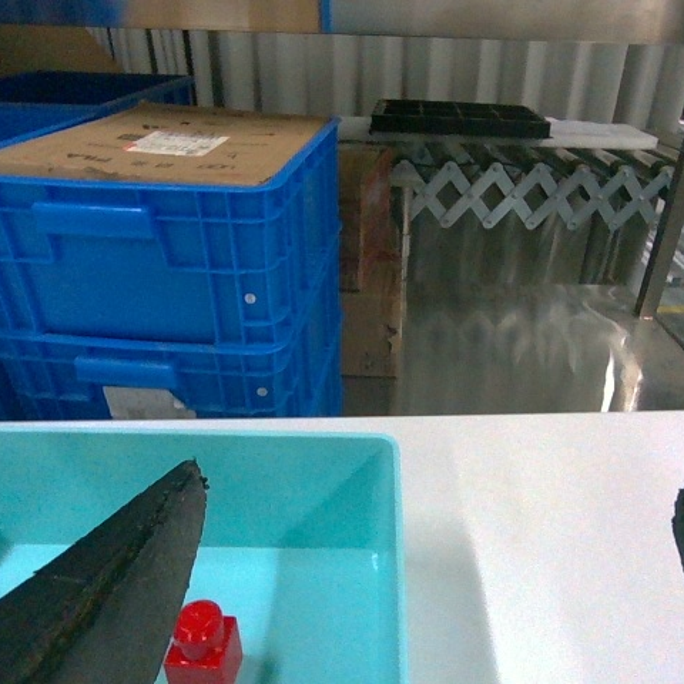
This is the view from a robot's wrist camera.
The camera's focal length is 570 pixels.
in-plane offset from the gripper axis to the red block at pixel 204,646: left: 10.3 centimeters, then down: 20.5 centimeters
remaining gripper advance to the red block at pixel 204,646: 10.1 centimeters
